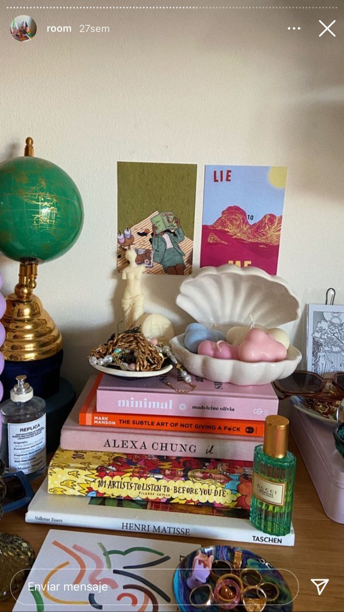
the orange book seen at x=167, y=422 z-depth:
72.3 cm
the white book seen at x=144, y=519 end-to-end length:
26.8 cm
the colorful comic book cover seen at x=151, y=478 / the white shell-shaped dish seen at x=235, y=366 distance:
15.2 cm
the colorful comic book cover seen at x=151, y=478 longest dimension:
21.0 cm
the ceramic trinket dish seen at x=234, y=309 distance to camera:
84.0 cm
